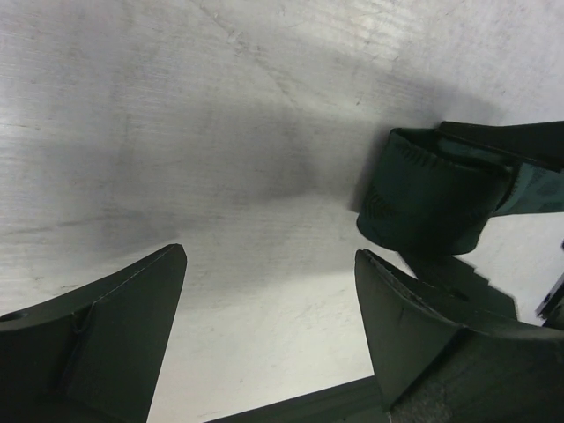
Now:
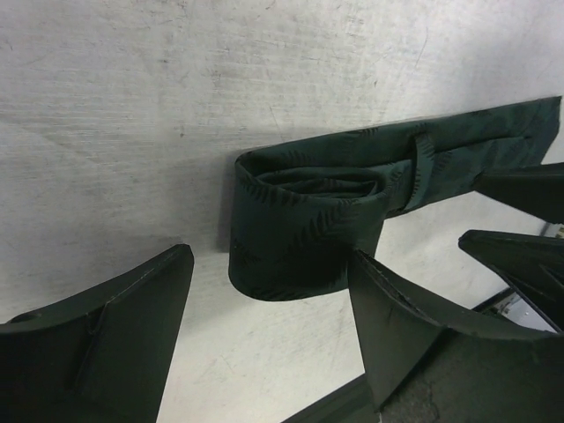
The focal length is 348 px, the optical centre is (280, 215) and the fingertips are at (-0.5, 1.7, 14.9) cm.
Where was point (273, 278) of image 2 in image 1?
[404, 230]
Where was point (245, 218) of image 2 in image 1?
[393, 179]
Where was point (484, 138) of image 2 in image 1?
out of view
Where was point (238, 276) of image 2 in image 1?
[371, 226]
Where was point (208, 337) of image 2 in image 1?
[313, 283]
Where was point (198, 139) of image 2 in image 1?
[367, 109]
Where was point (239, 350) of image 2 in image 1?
[328, 304]
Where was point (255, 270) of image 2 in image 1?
[389, 221]
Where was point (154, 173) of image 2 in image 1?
[330, 129]
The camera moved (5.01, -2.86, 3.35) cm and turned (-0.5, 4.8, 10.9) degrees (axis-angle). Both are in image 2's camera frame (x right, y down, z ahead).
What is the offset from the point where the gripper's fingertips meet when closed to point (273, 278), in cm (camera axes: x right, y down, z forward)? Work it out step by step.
Same point in image 1: (404, 230)
Lens distortion: small
Without the rotation = (404, 230) rotated by (0.5, -4.8, -10.9) degrees = (372, 206)
Parallax in x = 372 - 273 = 99 px
Pixels from centre = 372 - 280 = 92 px
Depth = (focal length * move right - pixels from centre * move ahead) / parallax = (348 * 5.01 - 92 * 3.35) / 99 = (1743.48 - 308.2) / 99 = 1435.28 / 99 = 14.5 cm
Right of the camera = (x - centre x) * depth / focal length = (273 - 280) * 14.5 / 348 = -0.3 cm
Down from the camera = (y - centre y) * depth / focal length = (278 - 215) * 14.5 / 348 = 2.6 cm
From the fingertips = (right, down, depth) - fingertips = (-0.3, 2.6, 14.5) - (-0.5, 1.7, 14.9) = (0.2, 0.9, -0.4) cm
If I closed now, would that point be between the fingertips? yes
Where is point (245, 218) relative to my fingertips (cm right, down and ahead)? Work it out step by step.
Same point in image 1: (393, 179)
Lens distortion: small
Without the rotation = (393, 179) rotated by (0.5, -4.8, -10.9) degrees = (353, 159)
Parallax in x = 353 - 245 = 108 px
Pixels from centre = 353 - 280 = 73 px
Depth = (focal length * move right - pixels from centre * move ahead) / parallax = (348 * 5.01 - 73 * 3.35) / 108 = (1743.48 - 244.55) / 108 = 1498.93 / 108 = 13.9 cm
Right of the camera = (x - centre x) * depth / focal length = (245 - 280) * 13.9 / 348 = -1.4 cm
Down from the camera = (y - centre y) * depth / focal length = (218 - 215) * 13.9 / 348 = 0.1 cm
From the fingertips = (right, down, depth) - fingertips = (-1.4, 0.1, 13.9) - (-0.5, 1.7, 14.9) = (-0.9, -1.6, -1.0) cm
If I closed now, would that point be between the fingertips? no
